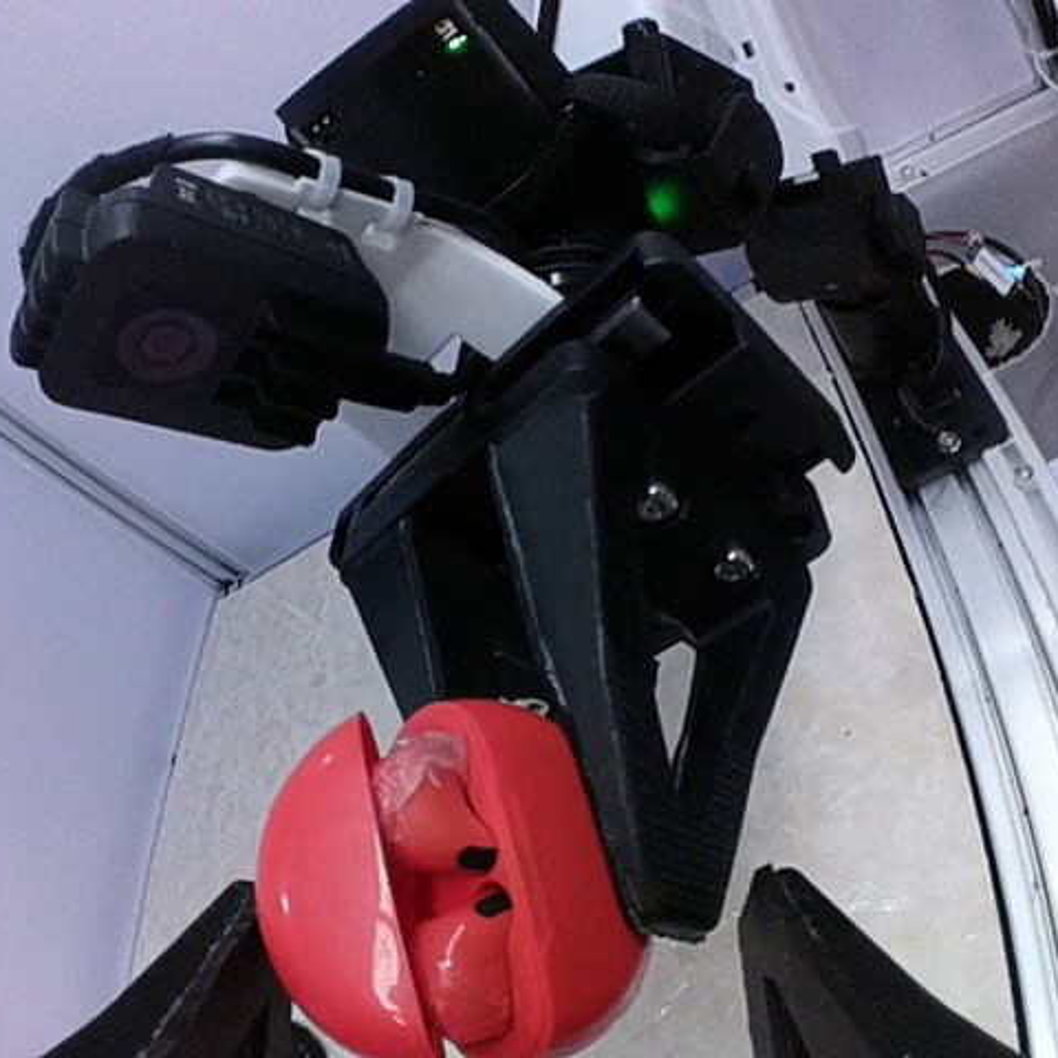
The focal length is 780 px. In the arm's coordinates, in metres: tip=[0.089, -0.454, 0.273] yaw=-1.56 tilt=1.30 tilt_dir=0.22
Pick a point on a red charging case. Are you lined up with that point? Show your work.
Red charging case: at (406, 948)
Going straight down, the gripper lands at: (514, 916)
Error right in the picture: about 0.001 m
Error up in the picture: about -0.009 m
Picture right, in the arm's axes = (cos(yaw), sin(yaw)) = (cos(-1.56), sin(-1.56)) = (0.011, -1.000)
Picture up, in the arm's axes = (-sin(yaw), cos(yaw)) = (1.000, 0.011)
Move = error right * picture right + error up * picture up = 0.001 * (0.011, -1.000) + (-0.009) * (1.000, 0.011) = (-0.009, -0.001) m
Goal = tip + move = (0.089, -0.454) + (-0.009, -0.001) = (0.080, -0.455) m
Length of the move = sqrt((-0.009)^2 + (-0.001)^2) = 0.009 m
Lined up (within 0.02 m)? 0.009 < 0.02, so yes
